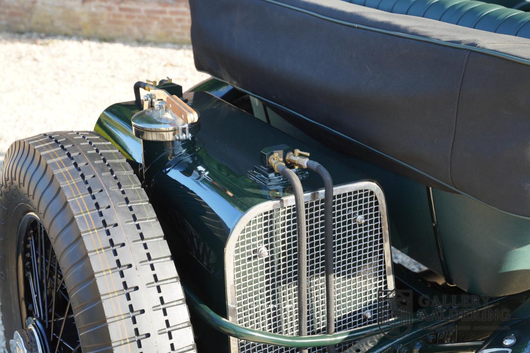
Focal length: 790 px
the chrome mesh stone guard at pixel [278, 265] width across (metres) = 0.4
camera range to the metal clamp at pixel [162, 115] (metres) = 1.8
